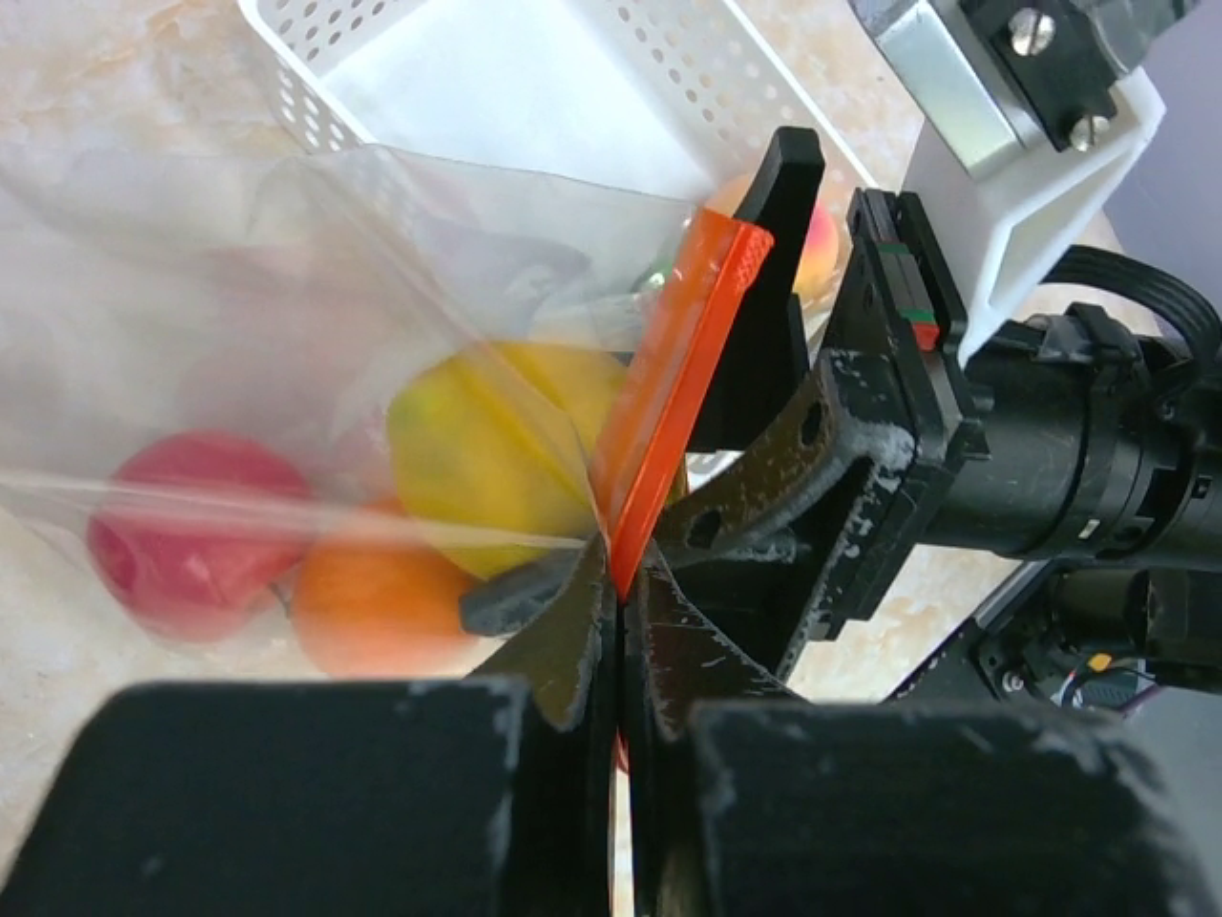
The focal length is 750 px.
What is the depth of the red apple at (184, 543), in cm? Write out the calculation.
Real size ≈ 8.9 cm
Opposite edges: (130, 614), (262, 445)
Size in the image = √((262 − 130)² + (614 − 445)²) = 214 px
Depth = focal length × real size ÷ size in the image = 750 × 8.9 ÷ 214 = 31.2 cm
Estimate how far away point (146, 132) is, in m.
0.349
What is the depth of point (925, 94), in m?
0.115
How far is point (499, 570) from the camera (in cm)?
18.7
